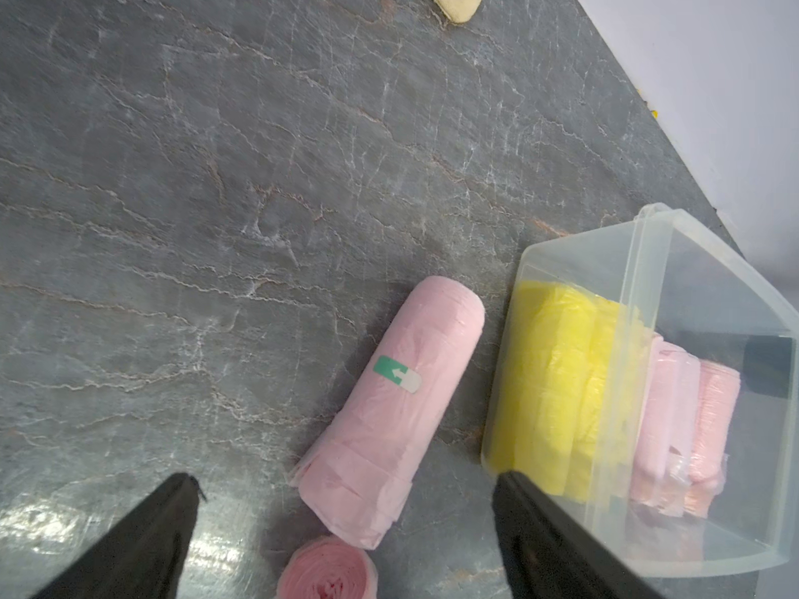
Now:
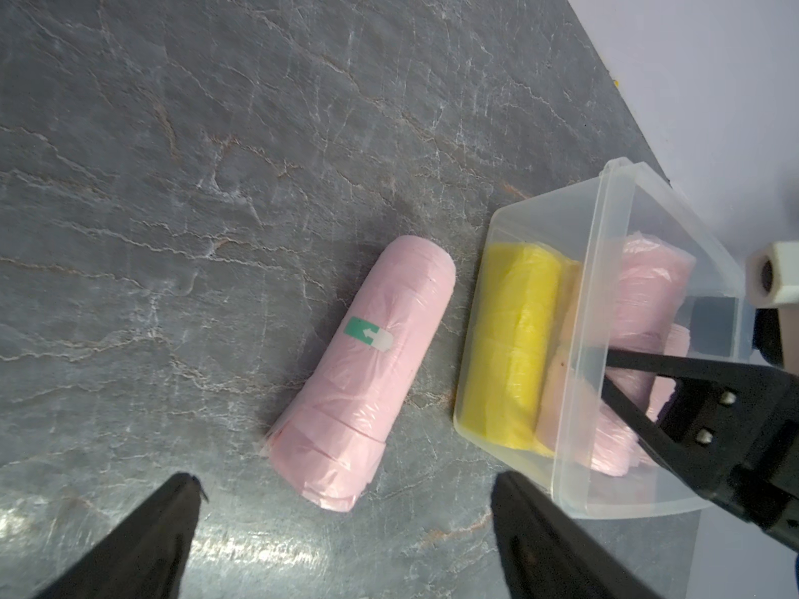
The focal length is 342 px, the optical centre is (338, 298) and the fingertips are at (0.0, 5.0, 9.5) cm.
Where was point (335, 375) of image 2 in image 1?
[364, 413]
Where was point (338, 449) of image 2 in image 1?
[365, 487]
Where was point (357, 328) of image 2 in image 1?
[386, 368]
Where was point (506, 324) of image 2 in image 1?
[537, 364]
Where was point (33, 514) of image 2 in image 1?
[87, 530]
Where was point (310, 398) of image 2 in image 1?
[340, 434]
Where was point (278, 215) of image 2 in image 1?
[313, 256]
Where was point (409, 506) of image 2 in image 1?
[434, 543]
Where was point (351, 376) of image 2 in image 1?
[380, 415]
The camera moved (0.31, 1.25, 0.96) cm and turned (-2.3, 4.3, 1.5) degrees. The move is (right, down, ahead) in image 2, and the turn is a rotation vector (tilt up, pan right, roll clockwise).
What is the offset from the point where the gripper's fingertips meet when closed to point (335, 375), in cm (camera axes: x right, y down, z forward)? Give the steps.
In image 1: (364, 413)
Lens distortion: small, but non-square pixels can throw off triangulation
Depth by eye ≈ 17.3 cm
Right of the camera ≈ -0.1 cm
Down from the camera ≈ 3.7 cm
From the fingertips = (right, down, depth) - fingertips = (-0.1, 3.7, 17.3) - (0.0, 5.0, 9.5) = (-0.1, -1.3, 7.8) cm
Between the fingers? no
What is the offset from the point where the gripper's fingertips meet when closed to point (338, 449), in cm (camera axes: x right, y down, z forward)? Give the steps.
In image 1: (365, 487)
Lens distortion: small, but non-square pixels can throw off triangulation
Depth by eye ≈ 16.0 cm
Right of the camera ≈ 0.0 cm
Down from the camera ≈ 6.7 cm
From the fingertips = (right, down, depth) - fingertips = (0.0, 6.7, 16.0) - (0.0, 5.0, 9.5) = (0.0, 1.7, 6.5) cm
Between the fingers? no
